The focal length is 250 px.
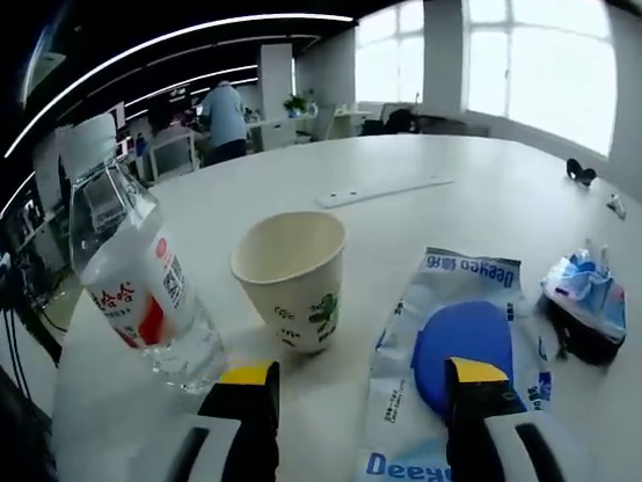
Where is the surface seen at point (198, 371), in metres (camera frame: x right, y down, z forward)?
(-0.082, 0.081, 0.129)

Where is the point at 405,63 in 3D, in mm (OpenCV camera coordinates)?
(1103, -2639, 2745)

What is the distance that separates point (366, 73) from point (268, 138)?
2351 mm

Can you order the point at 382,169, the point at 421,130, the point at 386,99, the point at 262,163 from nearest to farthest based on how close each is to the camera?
the point at 382,169
the point at 262,163
the point at 421,130
the point at 386,99

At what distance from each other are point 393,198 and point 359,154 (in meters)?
0.332

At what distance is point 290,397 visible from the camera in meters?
0.134

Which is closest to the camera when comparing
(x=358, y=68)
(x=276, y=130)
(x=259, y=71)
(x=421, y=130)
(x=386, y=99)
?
(x=421, y=130)

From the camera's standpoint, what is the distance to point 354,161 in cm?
59.5

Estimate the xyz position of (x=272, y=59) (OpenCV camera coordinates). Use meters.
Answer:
(-1.250, -4.161, 4.448)

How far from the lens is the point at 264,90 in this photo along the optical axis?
478.4 centimetres

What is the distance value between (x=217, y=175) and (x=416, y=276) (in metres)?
0.624

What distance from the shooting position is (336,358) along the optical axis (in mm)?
158

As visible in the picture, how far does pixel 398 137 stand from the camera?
3.102 feet

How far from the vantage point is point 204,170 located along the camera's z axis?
28.79 inches

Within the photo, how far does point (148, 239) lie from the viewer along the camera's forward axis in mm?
97

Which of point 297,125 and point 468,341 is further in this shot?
point 297,125

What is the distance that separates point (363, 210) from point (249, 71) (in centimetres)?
636.6

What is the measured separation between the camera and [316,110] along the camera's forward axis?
10.181 feet

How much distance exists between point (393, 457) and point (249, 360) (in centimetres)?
11.9

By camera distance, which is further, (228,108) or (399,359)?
(228,108)

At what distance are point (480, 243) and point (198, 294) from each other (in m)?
0.327

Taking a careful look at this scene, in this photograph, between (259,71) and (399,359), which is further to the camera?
(259,71)

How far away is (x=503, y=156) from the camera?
2.364 ft
